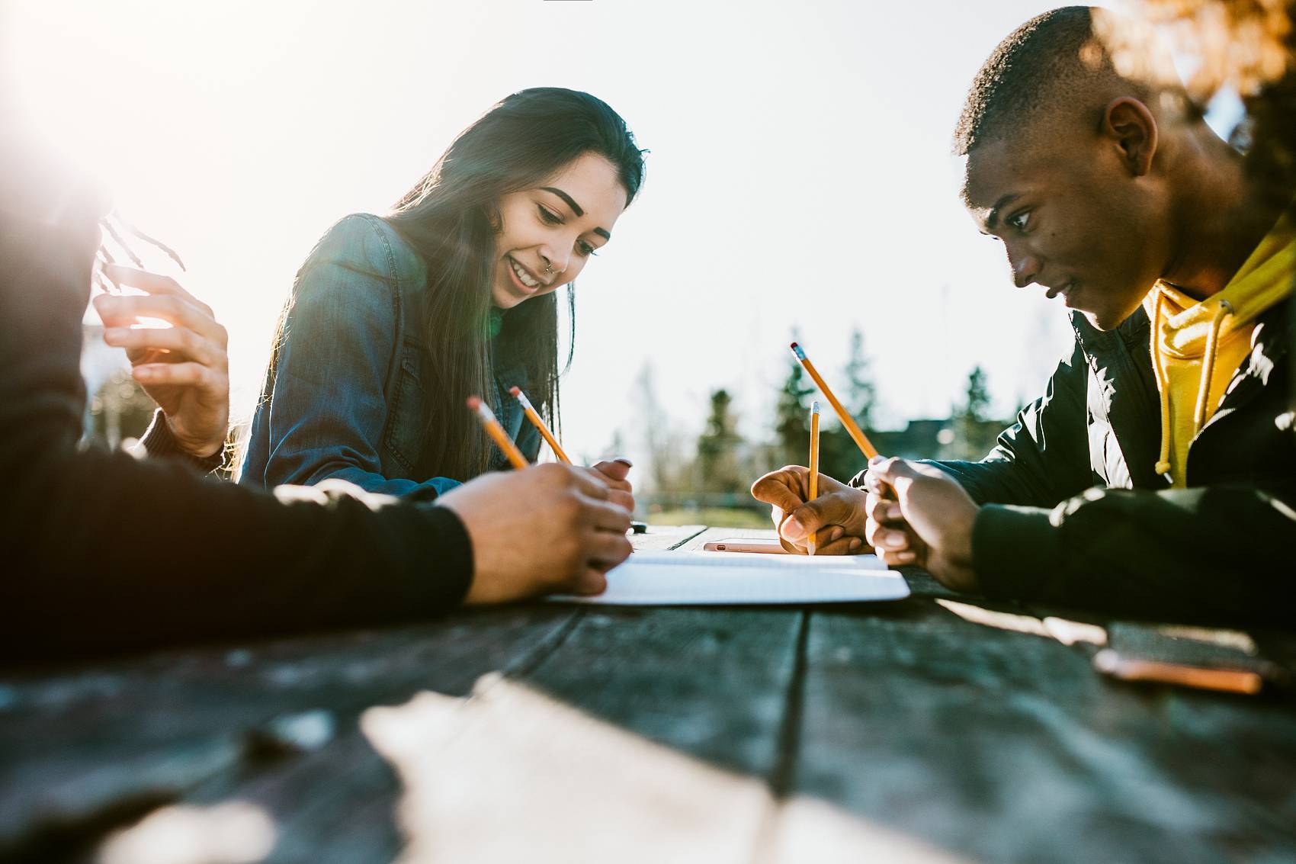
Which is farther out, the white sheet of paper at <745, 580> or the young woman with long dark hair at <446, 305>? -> The young woman with long dark hair is more distant.
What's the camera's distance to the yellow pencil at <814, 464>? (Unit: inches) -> Somewhere near 34.0 in.
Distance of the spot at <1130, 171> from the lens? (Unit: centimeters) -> Somewhere near 72.6 cm.
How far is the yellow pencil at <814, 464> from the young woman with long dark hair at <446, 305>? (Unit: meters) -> Close to 0.391 m.
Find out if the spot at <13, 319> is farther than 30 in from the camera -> no
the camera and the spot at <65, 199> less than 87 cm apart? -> yes
